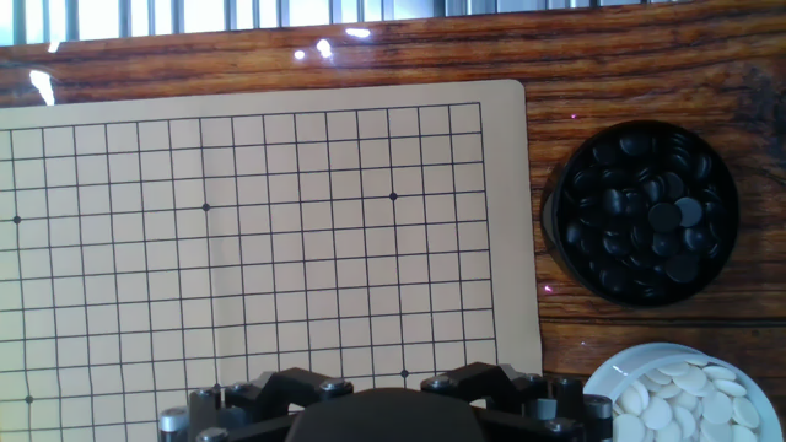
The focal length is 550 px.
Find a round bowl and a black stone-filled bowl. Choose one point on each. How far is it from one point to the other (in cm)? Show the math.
Round bowl: pixel (647, 356), depth ≈ 39.4 cm
Black stone-filled bowl: pixel (640, 210), depth ≈ 39.3 cm
Offset in the image plane ≈ 10.3 cm
Depth offset = 39.4 - 39.3 = 0.1 cm
Straight-line distance = sqrt(offset in the image plane^2 + depth offset^2) = sqrt(10.3^2 + 0.1^2) = 10.3 cm
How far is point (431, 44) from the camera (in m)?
0.424
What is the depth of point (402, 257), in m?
0.423
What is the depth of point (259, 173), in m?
0.421
